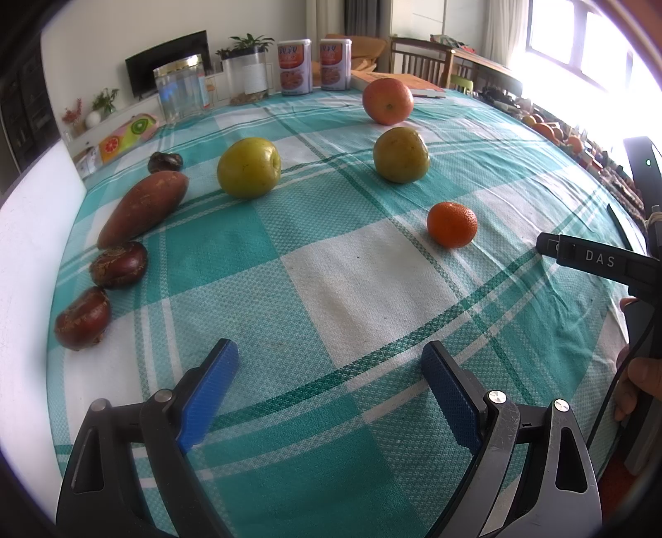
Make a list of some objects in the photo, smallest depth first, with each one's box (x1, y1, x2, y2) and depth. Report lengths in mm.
brown chestnut: [90, 241, 147, 289]; 123 mm
reddish-brown sweet potato: [97, 171, 189, 250]; 150 mm
brown chestnut: [148, 152, 183, 173]; 200 mm
red apple: [362, 78, 414, 125]; 256 mm
clear plastic jar: [154, 55, 210, 124]; 289 mm
clear plastic jar: [223, 46, 268, 105]; 328 mm
red and white can: [277, 39, 313, 95]; 333 mm
red and white can: [319, 39, 352, 90]; 357 mm

